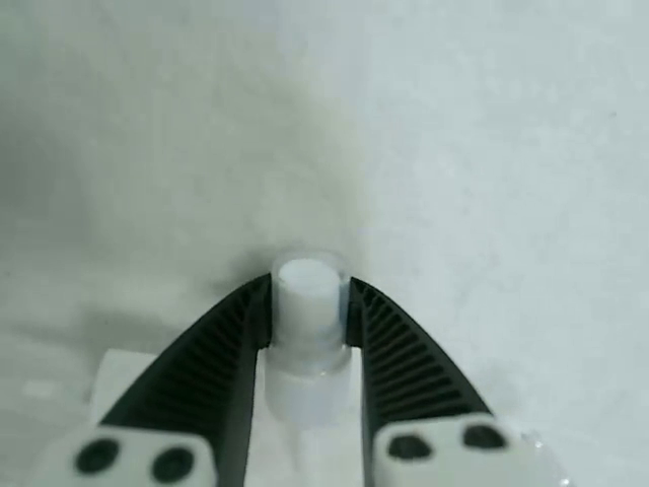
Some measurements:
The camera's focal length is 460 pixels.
**What depth does the camera see the point at <115, 82> at? [metres] Just the number.**
0.109

**I'd like the distance from the camera to the point at <633, 205>. [metres] Just the number.**
0.131

**How far does the point at <156, 165> lie from the point of view of this shot? [metres] Just the number.**
0.117

**Which has more distance from the camera: the point at <389, 390> or the point at <99, 290>?**
point at <99, 290>

**What distance is the point at <532, 338> from the camera at? [metres] Just the number.**
0.144

**What's the distance to the point at <610, 60> from the camera position? [metres] Just the number.**
0.115

